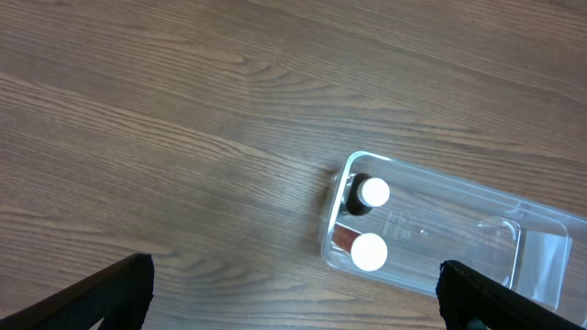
How far off is the container from whoever took this picture?
43.4cm.
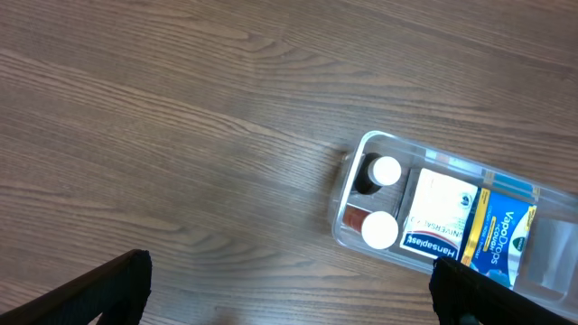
How far off is the round white cap at (380, 230) from whoever took this picture?
27.1cm.
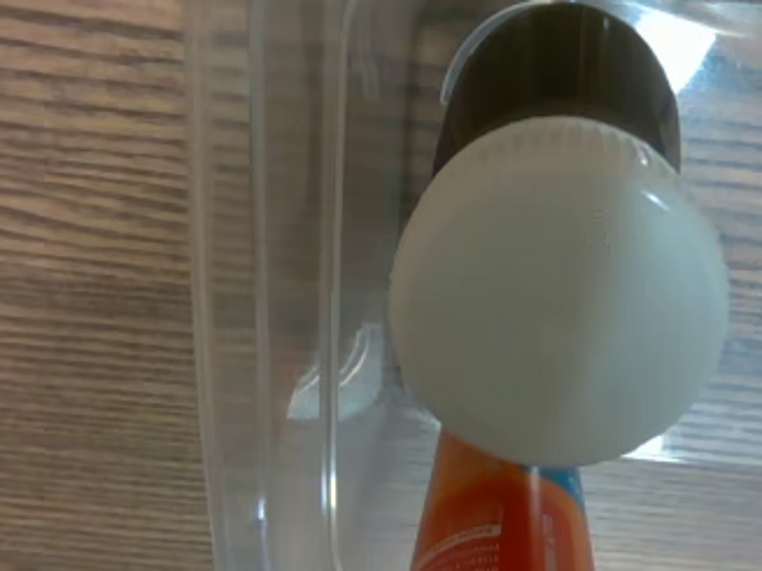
How far off is the round white cap from whoever took this picture?
6.1cm.
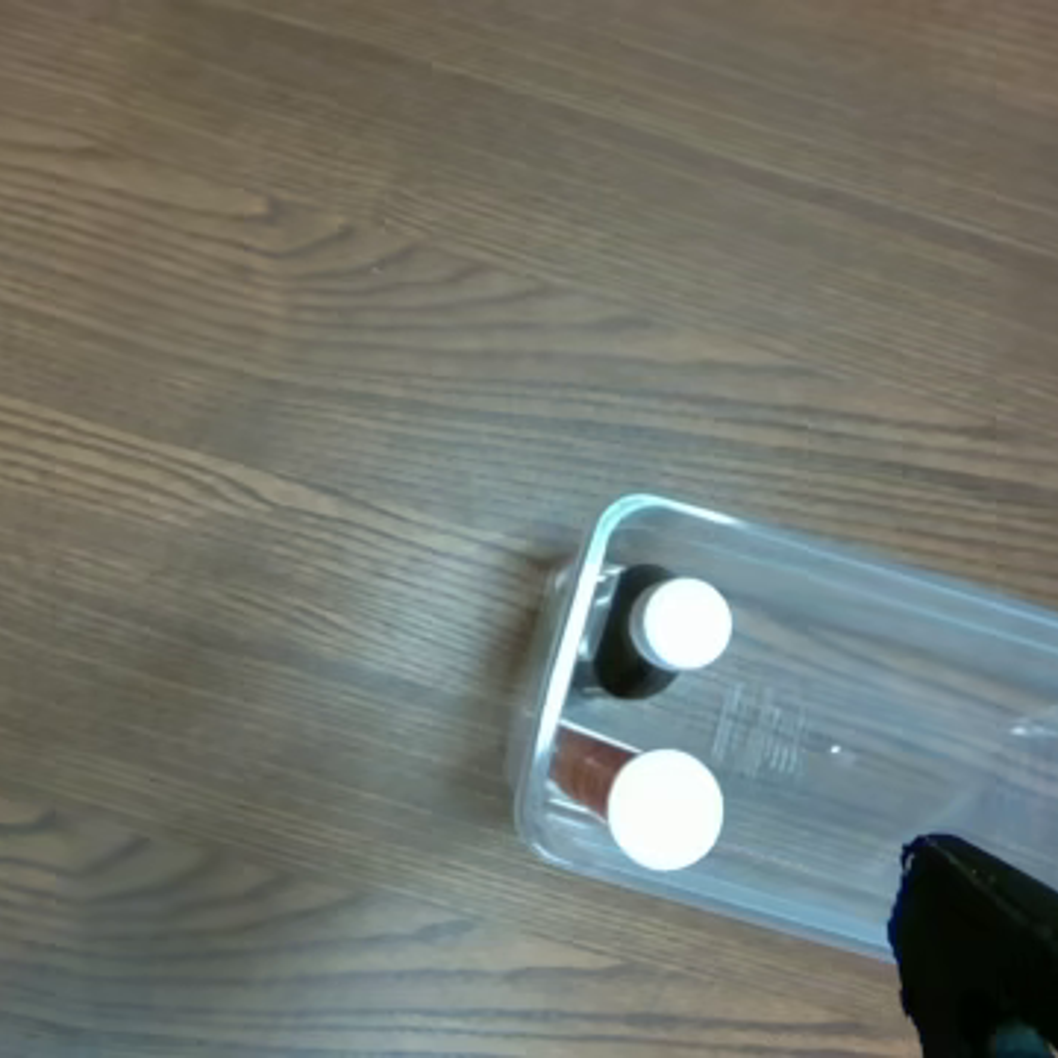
How far off is the round white cap at (662, 794) from whoever took this picture?
28.0cm.
